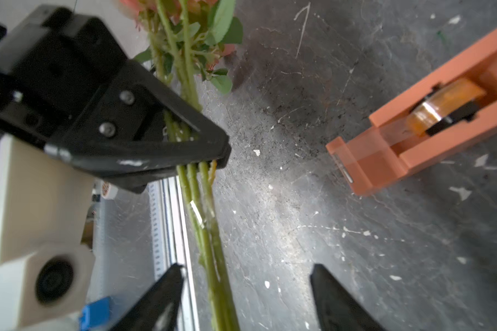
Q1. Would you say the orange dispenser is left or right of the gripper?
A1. Right.

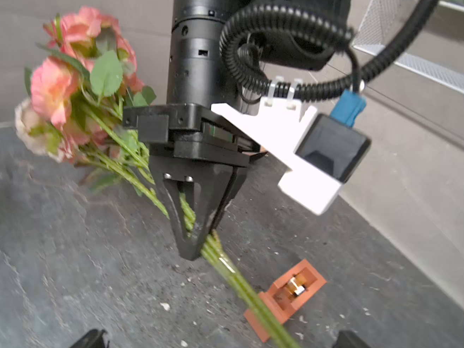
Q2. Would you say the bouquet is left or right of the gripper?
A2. Left.

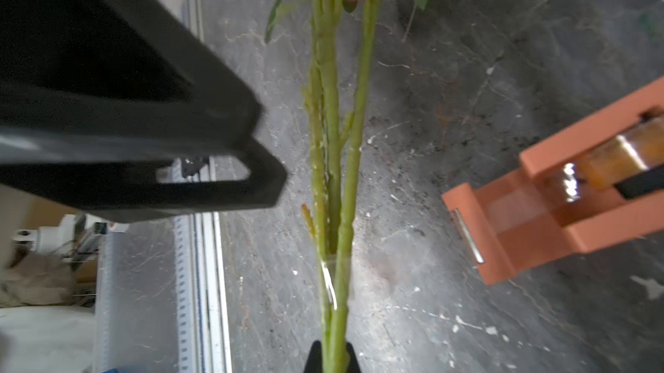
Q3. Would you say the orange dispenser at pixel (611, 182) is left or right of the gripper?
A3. Right.

